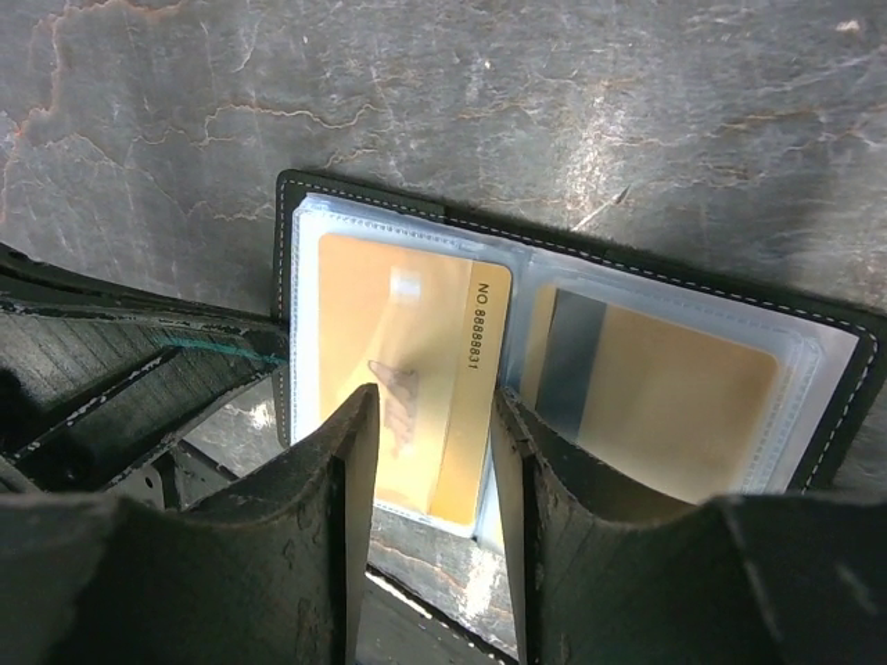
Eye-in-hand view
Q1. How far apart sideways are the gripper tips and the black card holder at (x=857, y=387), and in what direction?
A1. right by 0.086 m

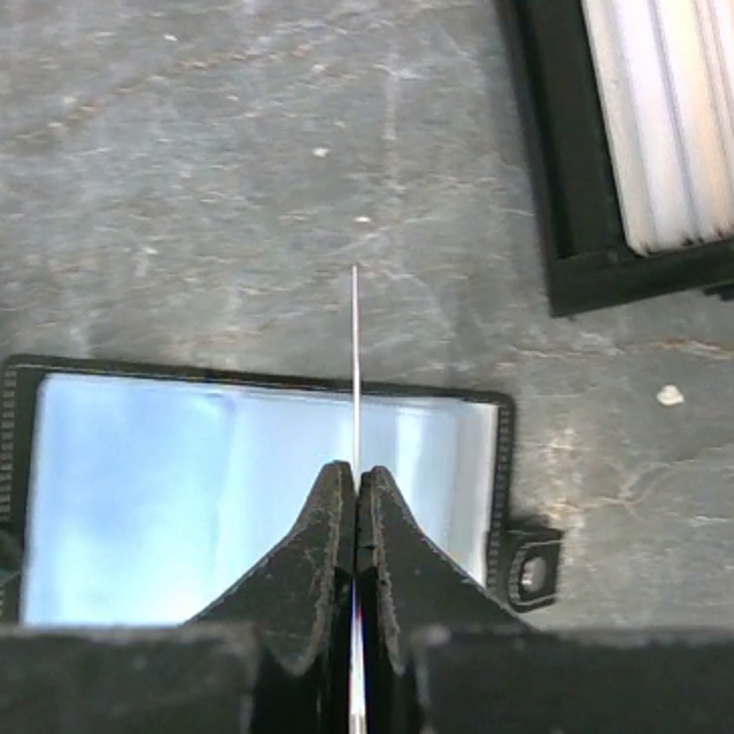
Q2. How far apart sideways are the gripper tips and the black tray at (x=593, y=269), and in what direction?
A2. right by 0.063 m

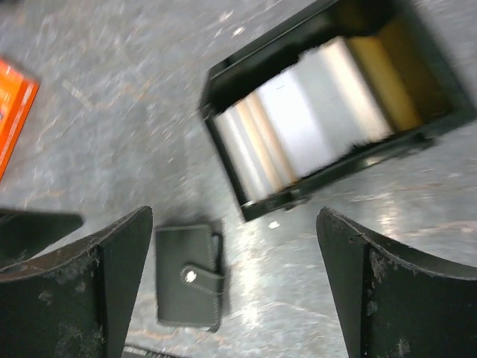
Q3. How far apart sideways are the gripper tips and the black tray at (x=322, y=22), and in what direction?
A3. right by 0.066 m

